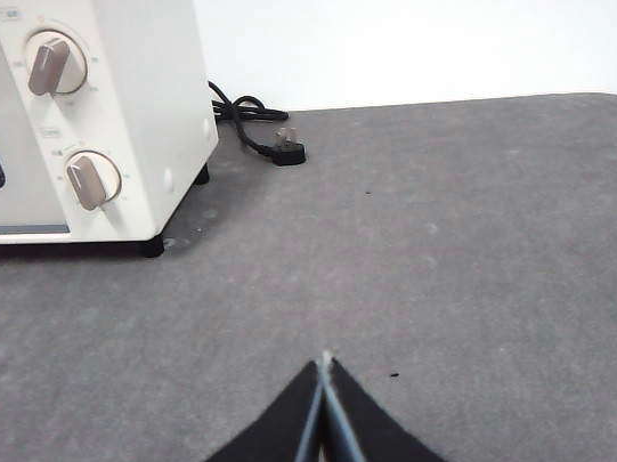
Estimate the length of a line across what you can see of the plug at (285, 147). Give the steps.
Actual span ≈ 3.4 cm
Edge pixels: (273, 147), (303, 147)
Span in pixels = 303 - 273 = 30 px
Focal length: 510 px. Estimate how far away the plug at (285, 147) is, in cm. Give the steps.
Depth = focal length * actual span / span in pixels = 510 * 3.4 / 30 = 57.8 cm
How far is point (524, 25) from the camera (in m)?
0.655
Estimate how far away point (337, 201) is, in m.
0.481
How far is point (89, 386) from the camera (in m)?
0.295
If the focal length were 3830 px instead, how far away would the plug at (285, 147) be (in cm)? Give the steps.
Depth = focal length * actual span / span in pixels = 3830 * 3.4 / 30 = 434.1 cm
